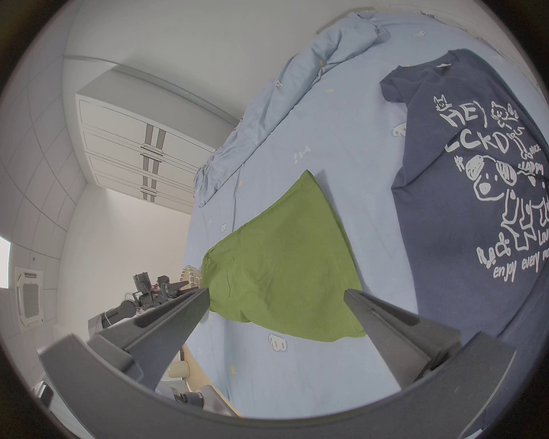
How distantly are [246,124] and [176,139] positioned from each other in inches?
34.06

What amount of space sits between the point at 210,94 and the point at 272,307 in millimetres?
1735

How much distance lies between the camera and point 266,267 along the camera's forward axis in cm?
27.2

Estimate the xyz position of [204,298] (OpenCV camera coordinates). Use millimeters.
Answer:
(-45, 51, 84)

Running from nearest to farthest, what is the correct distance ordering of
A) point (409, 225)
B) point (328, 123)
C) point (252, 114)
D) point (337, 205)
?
point (409, 225) < point (337, 205) < point (328, 123) < point (252, 114)

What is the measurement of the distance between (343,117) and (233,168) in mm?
529

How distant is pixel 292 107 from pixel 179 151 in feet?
3.927

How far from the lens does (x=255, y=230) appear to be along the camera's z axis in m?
0.334

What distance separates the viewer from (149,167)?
1277 mm

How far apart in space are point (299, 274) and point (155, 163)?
1.771 meters

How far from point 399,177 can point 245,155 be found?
0.575 meters

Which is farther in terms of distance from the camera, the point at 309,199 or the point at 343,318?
the point at 309,199

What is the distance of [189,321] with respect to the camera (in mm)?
65

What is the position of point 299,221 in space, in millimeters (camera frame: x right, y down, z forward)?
(45, 4, 260)

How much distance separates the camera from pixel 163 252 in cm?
278.8

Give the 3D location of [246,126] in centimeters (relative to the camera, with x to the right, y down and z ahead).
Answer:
(-11.7, -40.3, 57.5)

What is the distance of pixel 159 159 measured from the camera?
1.198 metres

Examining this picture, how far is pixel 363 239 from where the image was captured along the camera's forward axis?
18.5cm

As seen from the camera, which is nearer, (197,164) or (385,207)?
(385,207)

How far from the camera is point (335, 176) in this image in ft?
0.815

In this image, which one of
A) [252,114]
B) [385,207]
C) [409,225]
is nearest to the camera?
[409,225]

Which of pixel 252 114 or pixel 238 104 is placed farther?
pixel 238 104

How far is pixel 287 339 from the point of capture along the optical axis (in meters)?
0.219
